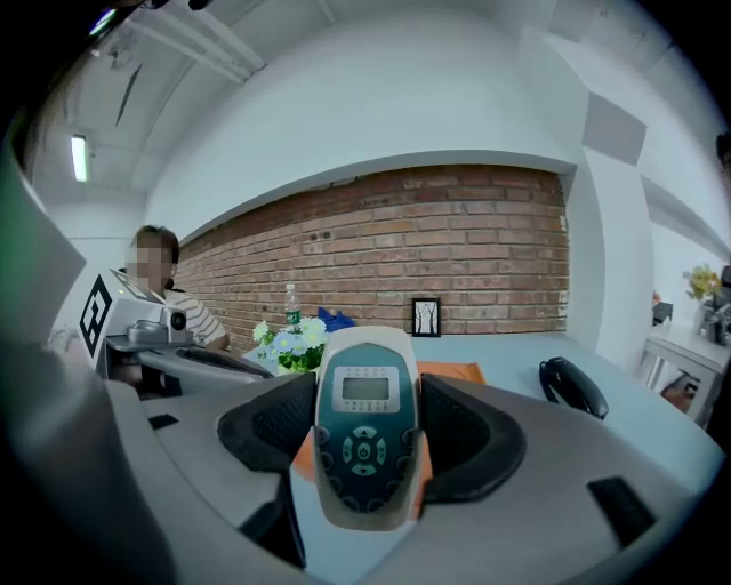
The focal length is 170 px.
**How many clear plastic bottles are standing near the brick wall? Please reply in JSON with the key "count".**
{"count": 1}

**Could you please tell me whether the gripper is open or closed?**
Closed around an object

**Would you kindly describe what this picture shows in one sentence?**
A wide-angle view shows a gripper holding a remote control above a light blue table, with flowers, a bottle and a small framed picture near a brick wall and a person on the left.

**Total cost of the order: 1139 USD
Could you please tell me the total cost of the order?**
The total cost of the order is 1139 USD.

**distance camera the grey-white remote control at pixel (363, 440)
Answer in a sentence.**
Its depth is about 6.7 centimeters.

